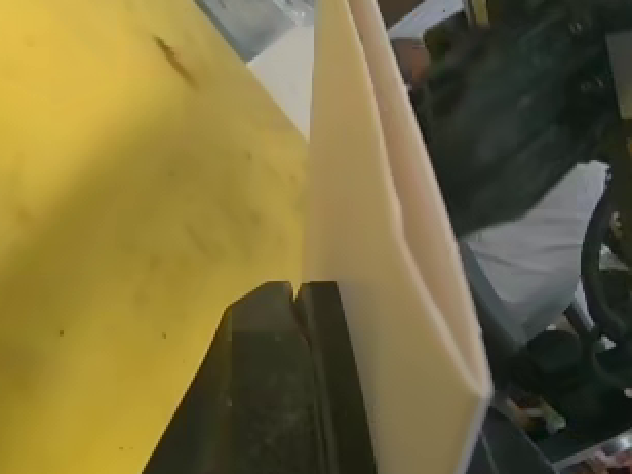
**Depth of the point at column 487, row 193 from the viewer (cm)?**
15 cm

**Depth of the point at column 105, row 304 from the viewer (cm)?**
25 cm

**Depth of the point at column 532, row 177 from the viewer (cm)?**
16 cm

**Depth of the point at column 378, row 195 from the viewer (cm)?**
7 cm

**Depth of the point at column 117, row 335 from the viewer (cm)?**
24 cm

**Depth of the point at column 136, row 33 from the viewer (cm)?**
37 cm

